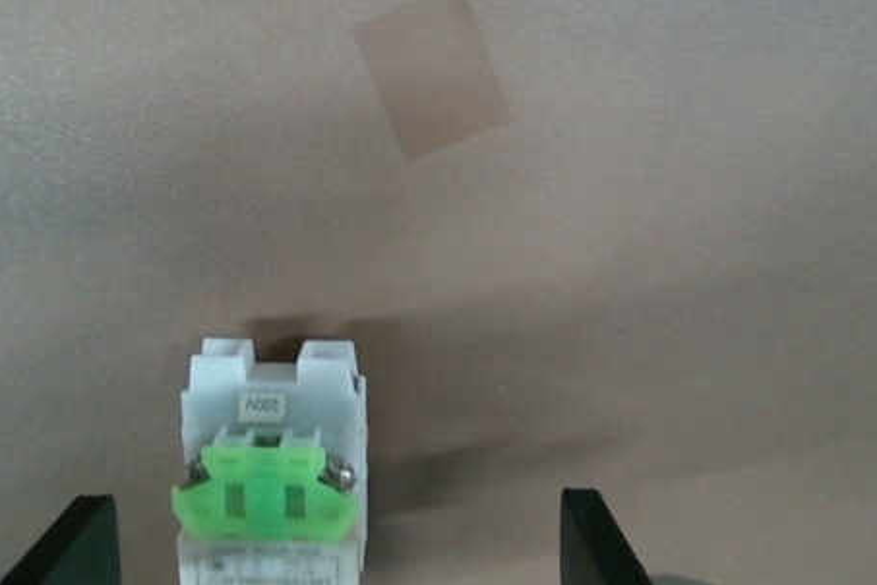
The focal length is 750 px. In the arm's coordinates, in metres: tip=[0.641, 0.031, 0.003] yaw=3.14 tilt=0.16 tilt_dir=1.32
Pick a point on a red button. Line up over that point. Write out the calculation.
Red button: at (266, 494)
Spot straight below the gripper: (344, 507)
Offset right in the image ≈ -0.014 m
Offset up in the image ≈ 0.013 m
Image right, in the arm's axes = (cos(yaw), sin(yaw)) = (cos(3.14), sin(3.14)) = (-1.000, 0.002)
Image up, in the arm's axes = (-sin(yaw), cos(yaw)) = (-0.002, -1.000)
Move = offset right * image right + offset up * image up = -0.014 * (-1.000, 0.002) + 0.013 * (-0.002, -1.000) = (0.014, -0.013) m
Target = tip + move = (0.641, 0.031) + (0.014, -0.013) = (0.655, 0.018) m
Distance to move = sqrt(0.014^2 + (-0.013)^2) = 0.019 m
Lined up already (within 0.02 m)? 0.019 < 0.02, so yes
